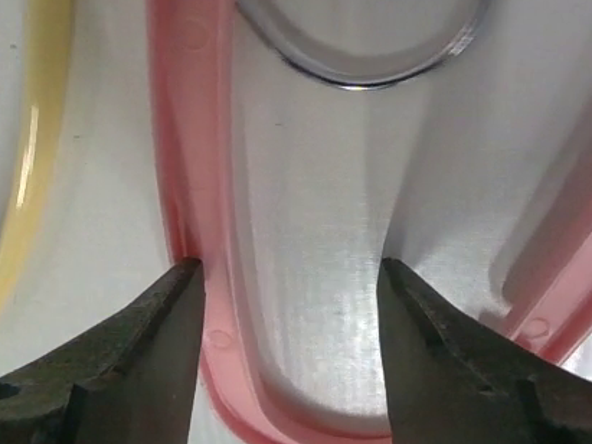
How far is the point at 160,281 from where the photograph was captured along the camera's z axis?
12.6 cm

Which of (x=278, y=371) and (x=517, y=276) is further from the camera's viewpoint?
(x=278, y=371)

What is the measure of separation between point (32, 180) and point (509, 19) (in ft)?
0.381

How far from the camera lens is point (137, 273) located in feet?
0.558

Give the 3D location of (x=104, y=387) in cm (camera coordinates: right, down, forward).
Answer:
(-2.3, 2.0, 7.6)

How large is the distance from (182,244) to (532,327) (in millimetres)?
86

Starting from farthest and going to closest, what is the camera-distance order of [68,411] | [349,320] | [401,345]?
[349,320]
[401,345]
[68,411]

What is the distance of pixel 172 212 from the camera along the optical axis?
14.6 centimetres

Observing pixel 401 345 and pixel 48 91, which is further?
pixel 48 91

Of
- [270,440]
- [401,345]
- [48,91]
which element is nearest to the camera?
[401,345]

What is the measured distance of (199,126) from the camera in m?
0.133

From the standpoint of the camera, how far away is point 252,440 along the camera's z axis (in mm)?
186

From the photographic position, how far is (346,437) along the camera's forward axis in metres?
0.185

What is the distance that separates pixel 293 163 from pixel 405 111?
2.8cm

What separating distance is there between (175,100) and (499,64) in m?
0.065

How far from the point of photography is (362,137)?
0.429 feet

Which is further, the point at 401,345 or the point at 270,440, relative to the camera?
the point at 270,440

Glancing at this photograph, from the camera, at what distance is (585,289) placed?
138 mm

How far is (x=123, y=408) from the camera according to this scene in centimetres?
7.9

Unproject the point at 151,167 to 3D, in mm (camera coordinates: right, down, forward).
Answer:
(-34, -13, 148)

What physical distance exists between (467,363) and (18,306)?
0.151m

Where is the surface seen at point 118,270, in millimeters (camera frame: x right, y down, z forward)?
(-49, 13, 171)

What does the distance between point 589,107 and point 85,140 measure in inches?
4.36
